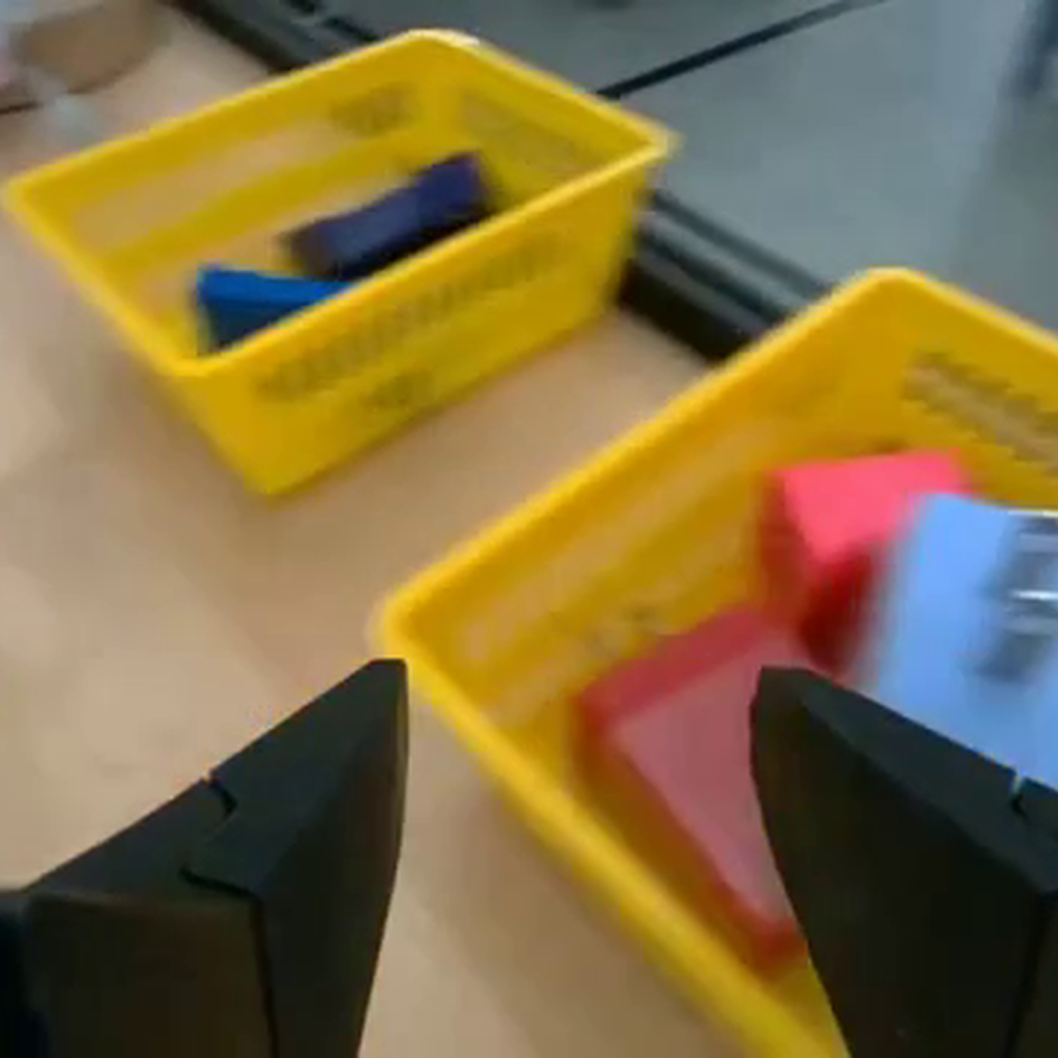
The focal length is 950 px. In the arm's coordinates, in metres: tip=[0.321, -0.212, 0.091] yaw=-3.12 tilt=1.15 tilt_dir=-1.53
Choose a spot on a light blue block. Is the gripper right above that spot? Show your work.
Light blue block: at (1000, 662)
Going straight down, the gripper lands at: (565, 993)
Offset right in the picture ~ 0.077 m
Offset up in the picture ~ 0.036 m
Picture right, in the arm's axes = (cos(yaw), sin(yaw)) = (cos(-3.12), sin(-3.12)) = (-1.000, -0.022)
Picture up, in the arm's axes = (-sin(yaw), cos(yaw)) = (0.022, -1.000)
Move = offset right * picture right + offset up * picture up = 0.077 * (-1.000, -0.022) + 0.036 * (0.022, -1.000) = (-0.076, -0.038) m
Goal = tip + move = (0.321, -0.212) + (-0.076, -0.038) = (0.245, -0.250) m
Distance to move = sqrt((-0.076)**2 + (-0.038)**2) = 0.085 m
Lined up (within 0.02 m)? 0.085 >= 0.02, so no
